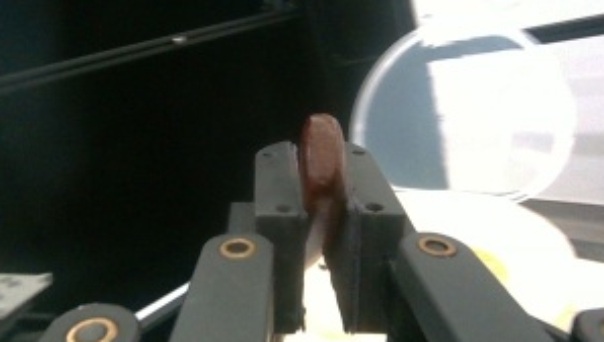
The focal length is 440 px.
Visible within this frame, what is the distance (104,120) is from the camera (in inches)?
44.25

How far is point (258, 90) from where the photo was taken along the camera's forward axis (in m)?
1.428

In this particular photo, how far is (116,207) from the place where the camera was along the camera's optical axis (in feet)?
3.852

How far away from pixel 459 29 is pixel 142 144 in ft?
3.458

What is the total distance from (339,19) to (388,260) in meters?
1.519

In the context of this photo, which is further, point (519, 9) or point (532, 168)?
point (519, 9)

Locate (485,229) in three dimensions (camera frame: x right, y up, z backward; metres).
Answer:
(0.115, -0.037, -0.288)

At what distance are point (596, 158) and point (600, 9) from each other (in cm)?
52.9

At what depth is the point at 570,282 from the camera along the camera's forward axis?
229mm

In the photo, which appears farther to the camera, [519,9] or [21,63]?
[519,9]

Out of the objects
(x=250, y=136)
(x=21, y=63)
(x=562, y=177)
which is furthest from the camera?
(x=562, y=177)

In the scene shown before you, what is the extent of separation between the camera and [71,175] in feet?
3.574

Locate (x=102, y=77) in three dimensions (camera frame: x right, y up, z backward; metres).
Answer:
(-0.524, 0.245, -1.109)

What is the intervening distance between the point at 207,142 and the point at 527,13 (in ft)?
3.525

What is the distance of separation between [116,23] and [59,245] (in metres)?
0.599

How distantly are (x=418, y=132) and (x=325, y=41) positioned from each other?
1261 millimetres

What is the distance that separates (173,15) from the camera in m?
1.217

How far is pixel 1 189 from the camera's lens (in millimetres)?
990

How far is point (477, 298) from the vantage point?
0.062 meters

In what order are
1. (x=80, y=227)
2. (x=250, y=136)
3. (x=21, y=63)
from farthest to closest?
(x=250, y=136) → (x=80, y=227) → (x=21, y=63)

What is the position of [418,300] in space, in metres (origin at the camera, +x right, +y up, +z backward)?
(0.017, -0.019, -0.066)

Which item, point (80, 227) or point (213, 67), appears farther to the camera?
point (213, 67)

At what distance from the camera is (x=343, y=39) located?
151.7cm
